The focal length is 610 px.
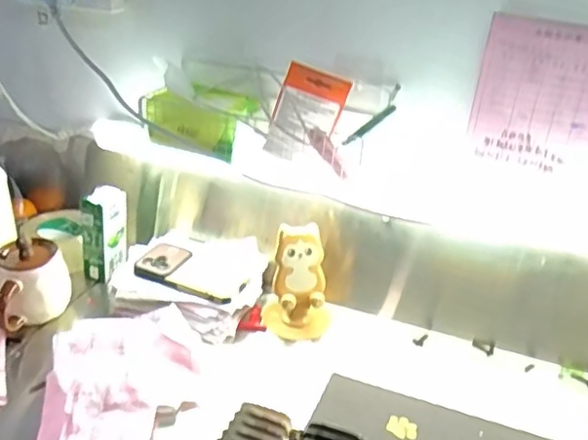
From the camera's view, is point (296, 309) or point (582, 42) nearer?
point (582, 42)

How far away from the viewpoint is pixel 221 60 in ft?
2.794

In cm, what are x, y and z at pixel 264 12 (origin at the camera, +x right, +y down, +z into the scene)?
(-3.9, -27.7, 81.5)

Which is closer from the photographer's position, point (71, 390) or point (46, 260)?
point (71, 390)

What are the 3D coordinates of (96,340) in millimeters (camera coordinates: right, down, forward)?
(-240, 146, 744)

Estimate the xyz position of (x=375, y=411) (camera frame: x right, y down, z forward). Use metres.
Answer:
(0.095, 0.222, 0.710)

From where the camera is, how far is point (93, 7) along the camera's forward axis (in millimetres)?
833

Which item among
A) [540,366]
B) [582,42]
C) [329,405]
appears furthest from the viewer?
[540,366]

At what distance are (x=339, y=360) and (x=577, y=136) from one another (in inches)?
16.18

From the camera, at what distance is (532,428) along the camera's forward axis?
717 mm

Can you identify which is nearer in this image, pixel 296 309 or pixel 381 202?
pixel 381 202

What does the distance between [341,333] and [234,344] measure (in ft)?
0.497

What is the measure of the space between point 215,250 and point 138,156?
224mm

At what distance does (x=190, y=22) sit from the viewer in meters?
0.842

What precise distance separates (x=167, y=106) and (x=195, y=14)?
0.494ft

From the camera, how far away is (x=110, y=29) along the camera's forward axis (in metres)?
0.844

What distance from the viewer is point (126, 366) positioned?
728 mm

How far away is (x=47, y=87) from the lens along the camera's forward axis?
100.8cm

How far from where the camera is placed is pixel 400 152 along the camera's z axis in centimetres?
73.3

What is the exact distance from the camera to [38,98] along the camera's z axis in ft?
3.324

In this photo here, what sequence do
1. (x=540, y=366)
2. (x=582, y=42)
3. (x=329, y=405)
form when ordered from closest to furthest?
(x=582, y=42), (x=329, y=405), (x=540, y=366)

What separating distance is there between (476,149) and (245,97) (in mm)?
306

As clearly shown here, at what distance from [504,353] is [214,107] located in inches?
19.54
